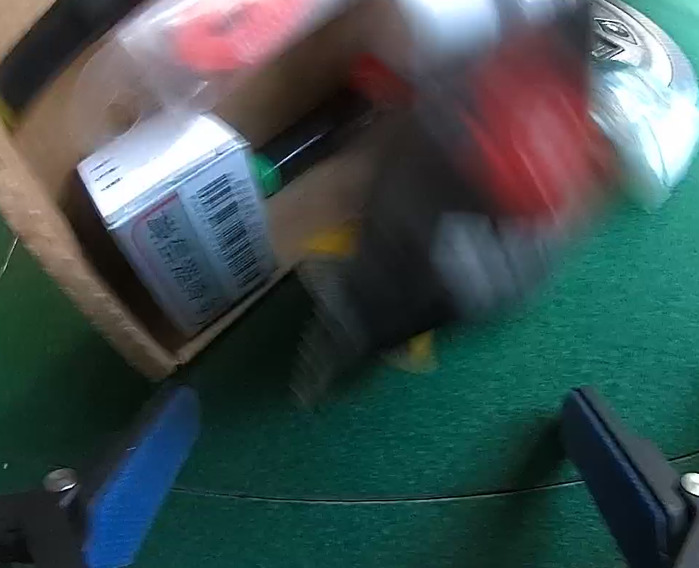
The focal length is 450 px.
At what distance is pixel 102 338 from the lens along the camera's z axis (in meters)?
0.132

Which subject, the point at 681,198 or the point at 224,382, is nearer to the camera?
the point at 224,382

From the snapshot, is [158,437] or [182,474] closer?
[158,437]

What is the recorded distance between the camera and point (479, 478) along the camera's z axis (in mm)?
104

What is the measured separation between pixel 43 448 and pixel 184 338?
0.066 metres

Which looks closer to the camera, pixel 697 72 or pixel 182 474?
pixel 182 474

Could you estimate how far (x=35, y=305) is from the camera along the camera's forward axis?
13.9 centimetres

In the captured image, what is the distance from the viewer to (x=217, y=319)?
4.93 inches

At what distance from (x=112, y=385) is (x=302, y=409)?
62mm

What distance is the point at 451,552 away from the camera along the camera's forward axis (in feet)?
0.310

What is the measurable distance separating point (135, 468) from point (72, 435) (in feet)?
0.193

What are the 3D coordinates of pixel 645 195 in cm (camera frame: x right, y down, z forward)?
(11.7, -3.5, 14.7)

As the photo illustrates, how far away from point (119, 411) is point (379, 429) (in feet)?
0.257

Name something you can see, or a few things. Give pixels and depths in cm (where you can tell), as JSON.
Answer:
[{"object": "green felt table", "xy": [456, 450], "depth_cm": 10.8}, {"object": "white barcoded carton", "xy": [187, 226]}]

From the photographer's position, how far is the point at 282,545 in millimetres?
98

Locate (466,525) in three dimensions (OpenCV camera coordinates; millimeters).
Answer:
(28, 61, 98)

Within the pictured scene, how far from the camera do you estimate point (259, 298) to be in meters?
0.134

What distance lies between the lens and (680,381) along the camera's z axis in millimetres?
110
